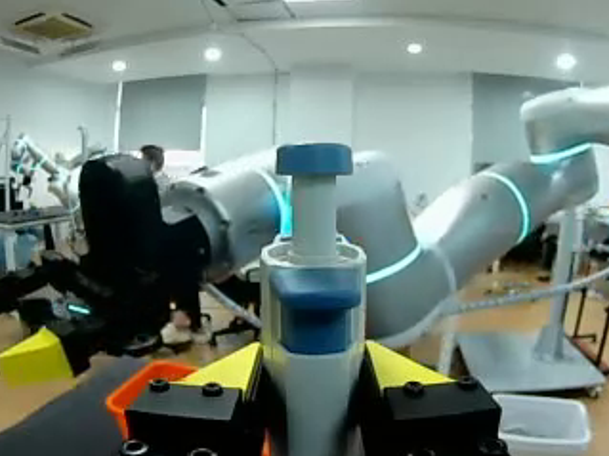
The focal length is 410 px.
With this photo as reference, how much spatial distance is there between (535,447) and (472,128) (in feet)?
14.95

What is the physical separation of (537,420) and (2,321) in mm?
3384

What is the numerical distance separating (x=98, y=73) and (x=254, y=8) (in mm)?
3051

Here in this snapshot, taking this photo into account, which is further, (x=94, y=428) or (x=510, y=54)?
(x=510, y=54)

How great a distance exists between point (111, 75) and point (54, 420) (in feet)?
19.29

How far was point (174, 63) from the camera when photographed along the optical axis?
189.33 inches

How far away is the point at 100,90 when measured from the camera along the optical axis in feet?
18.49

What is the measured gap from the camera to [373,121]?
16.742 ft

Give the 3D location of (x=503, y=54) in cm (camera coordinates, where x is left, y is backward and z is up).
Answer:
(-226.0, -389.0, 192.9)

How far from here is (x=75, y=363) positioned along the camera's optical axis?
0.19 metres

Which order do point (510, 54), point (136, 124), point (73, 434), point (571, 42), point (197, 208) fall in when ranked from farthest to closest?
1. point (136, 124)
2. point (510, 54)
3. point (571, 42)
4. point (73, 434)
5. point (197, 208)

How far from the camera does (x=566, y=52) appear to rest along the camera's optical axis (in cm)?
343.8

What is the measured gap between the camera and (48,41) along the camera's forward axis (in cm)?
359.3

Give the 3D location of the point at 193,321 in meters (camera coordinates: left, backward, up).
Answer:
(0.703, -2.481, -0.605)

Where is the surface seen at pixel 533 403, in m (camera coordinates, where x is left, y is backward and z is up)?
(-0.936, -1.373, -0.748)

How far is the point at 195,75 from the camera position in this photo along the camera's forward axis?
217.02 inches

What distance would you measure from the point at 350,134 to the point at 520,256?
2.66 m

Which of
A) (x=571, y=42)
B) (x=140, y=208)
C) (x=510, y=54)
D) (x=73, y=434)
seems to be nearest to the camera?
(x=140, y=208)

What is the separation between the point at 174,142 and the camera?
225.26 inches

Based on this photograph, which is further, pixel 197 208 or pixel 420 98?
pixel 420 98

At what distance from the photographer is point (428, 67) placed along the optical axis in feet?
15.64

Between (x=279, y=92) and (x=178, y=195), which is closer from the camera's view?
(x=178, y=195)

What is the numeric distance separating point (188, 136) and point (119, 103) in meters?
1.44
